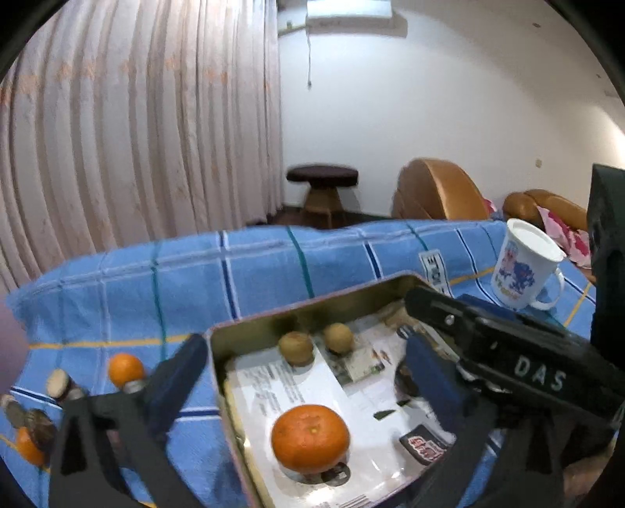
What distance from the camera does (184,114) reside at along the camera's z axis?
3.180 ft

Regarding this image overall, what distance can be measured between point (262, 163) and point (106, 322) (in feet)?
6.60

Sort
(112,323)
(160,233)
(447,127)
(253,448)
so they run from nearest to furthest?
1. (253,448)
2. (112,323)
3. (160,233)
4. (447,127)

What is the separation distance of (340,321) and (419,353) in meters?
0.13

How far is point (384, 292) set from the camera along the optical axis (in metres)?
0.23

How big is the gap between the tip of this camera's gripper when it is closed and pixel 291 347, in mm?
56

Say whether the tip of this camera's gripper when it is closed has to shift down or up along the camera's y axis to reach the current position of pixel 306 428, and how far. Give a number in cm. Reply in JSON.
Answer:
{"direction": "down", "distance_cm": 5.4}

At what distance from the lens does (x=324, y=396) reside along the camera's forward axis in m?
0.16

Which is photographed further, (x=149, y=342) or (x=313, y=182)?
(x=313, y=182)

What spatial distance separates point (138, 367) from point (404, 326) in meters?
0.25

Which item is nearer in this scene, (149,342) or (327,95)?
(149,342)

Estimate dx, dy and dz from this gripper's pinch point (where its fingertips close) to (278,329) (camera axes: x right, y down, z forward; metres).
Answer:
(-0.022, 0.016, 0.060)

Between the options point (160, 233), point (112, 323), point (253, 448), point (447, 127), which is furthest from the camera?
point (447, 127)

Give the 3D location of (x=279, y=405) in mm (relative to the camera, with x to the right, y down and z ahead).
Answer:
(-20, 101, 155)

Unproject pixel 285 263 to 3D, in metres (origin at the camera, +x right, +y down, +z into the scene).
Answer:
(-0.019, -0.004, 0.233)

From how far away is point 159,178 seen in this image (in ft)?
3.25

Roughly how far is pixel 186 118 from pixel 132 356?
1308 millimetres

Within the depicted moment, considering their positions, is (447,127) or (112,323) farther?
(447,127)

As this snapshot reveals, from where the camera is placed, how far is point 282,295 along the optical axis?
22.8 cm

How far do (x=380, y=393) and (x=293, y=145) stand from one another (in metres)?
2.45

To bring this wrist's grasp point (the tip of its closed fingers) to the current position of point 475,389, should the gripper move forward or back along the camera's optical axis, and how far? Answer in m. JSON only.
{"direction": "back", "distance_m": 0.070}

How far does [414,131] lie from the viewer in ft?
6.04

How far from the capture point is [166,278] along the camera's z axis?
0.699 feet

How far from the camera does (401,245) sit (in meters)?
0.26

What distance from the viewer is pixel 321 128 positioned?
2058mm

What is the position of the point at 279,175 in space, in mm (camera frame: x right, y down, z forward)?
(-262, -911, 2243)

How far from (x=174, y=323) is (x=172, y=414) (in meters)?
0.16
